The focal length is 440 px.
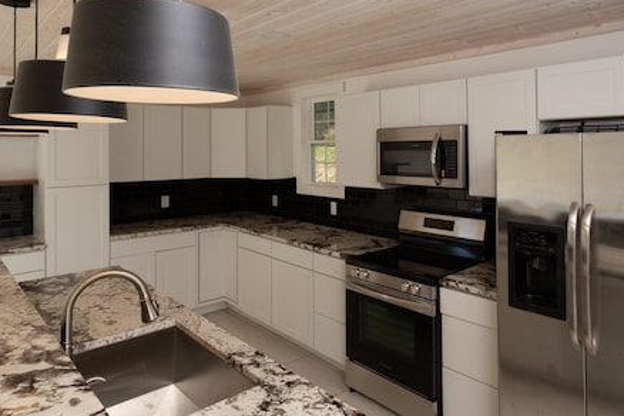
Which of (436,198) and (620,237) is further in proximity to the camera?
(436,198)

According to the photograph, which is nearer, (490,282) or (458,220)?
(490,282)

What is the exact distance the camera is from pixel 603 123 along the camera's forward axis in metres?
2.22

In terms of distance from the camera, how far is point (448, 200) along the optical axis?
3.11 m

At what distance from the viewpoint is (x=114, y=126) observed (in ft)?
14.4

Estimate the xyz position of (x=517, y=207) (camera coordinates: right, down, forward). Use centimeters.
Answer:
(98, 0, 199)

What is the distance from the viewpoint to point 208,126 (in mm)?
4854

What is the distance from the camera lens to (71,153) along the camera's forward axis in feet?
12.8

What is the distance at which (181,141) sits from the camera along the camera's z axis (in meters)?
4.71

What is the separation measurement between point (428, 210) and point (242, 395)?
2335mm

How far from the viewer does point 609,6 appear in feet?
6.52

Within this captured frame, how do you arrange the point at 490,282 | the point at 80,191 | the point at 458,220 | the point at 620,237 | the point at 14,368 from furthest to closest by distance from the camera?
1. the point at 80,191
2. the point at 458,220
3. the point at 490,282
4. the point at 620,237
5. the point at 14,368

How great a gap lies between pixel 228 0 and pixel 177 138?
2.71 meters

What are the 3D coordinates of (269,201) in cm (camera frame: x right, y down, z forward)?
(-46, -8, 512)

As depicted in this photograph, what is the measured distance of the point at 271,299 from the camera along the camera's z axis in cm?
405

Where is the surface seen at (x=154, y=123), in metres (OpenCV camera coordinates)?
(-1.52, -0.85, 4.53)

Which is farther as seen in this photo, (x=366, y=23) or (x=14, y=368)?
(x=366, y=23)

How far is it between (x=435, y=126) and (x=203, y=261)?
2813mm

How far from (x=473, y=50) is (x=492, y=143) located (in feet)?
2.68

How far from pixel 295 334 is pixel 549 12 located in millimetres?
2980

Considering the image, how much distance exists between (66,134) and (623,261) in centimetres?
405

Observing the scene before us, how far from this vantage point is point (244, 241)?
4.41 meters

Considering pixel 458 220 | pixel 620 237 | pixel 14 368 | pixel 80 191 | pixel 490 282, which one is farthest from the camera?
pixel 80 191
